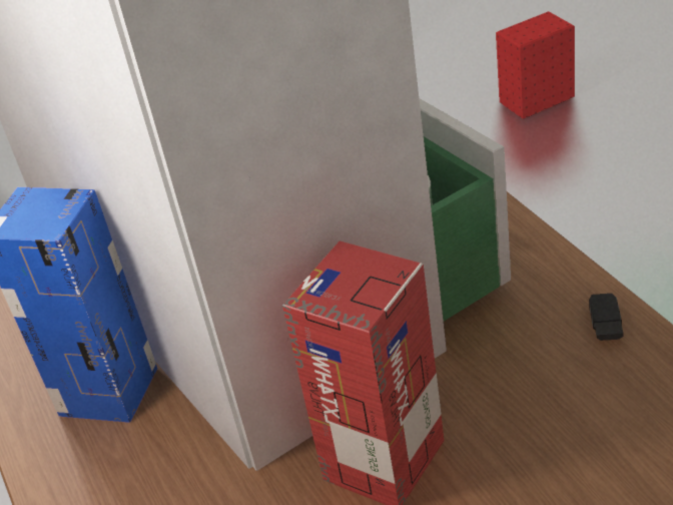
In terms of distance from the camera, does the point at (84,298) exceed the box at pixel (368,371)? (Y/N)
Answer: Y.
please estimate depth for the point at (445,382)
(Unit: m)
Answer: Looks like 0.893 m.
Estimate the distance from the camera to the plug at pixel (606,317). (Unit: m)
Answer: About 0.910 m from the camera.
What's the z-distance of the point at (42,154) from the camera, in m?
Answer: The depth is 0.955 m.
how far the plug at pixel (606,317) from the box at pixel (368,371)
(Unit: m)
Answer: My estimate is 0.293 m.
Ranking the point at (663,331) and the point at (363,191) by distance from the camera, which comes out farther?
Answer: The point at (663,331), by depth.
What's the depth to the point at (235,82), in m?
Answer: Its depth is about 0.665 m.
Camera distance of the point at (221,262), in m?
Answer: Depth: 0.727 m.
